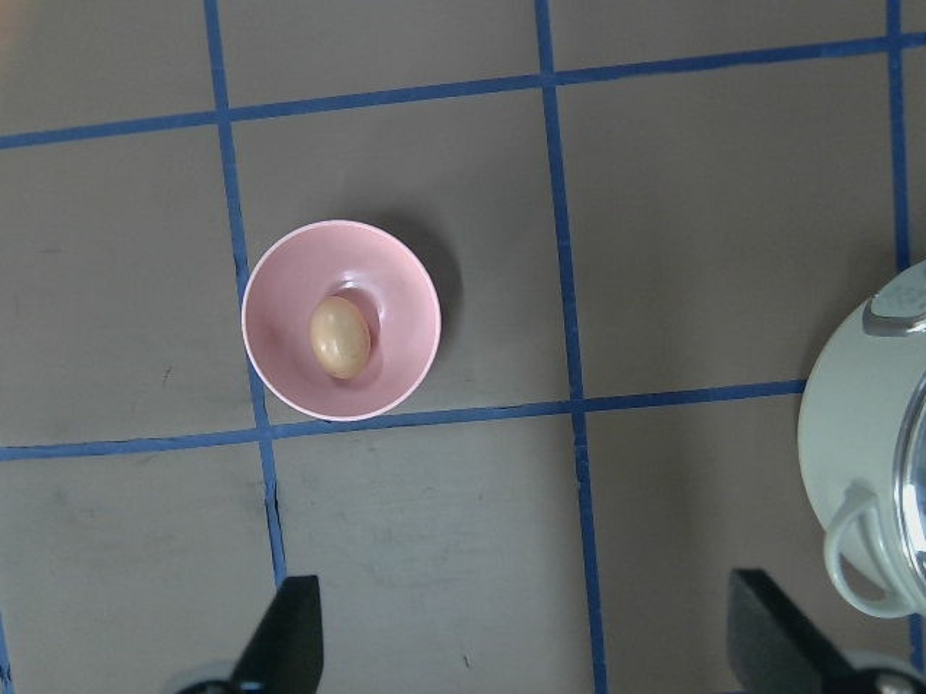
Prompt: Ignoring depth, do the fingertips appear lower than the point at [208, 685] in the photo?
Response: No.

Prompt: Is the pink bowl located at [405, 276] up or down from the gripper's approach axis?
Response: Up.

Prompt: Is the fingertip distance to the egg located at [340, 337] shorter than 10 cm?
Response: No.

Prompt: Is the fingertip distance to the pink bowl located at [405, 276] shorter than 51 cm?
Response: Yes.

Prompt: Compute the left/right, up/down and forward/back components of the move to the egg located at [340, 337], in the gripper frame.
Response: Left: 10.1 cm, up: 3.3 cm and forward: 31.6 cm.

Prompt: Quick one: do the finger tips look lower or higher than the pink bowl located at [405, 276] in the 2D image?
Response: Lower.

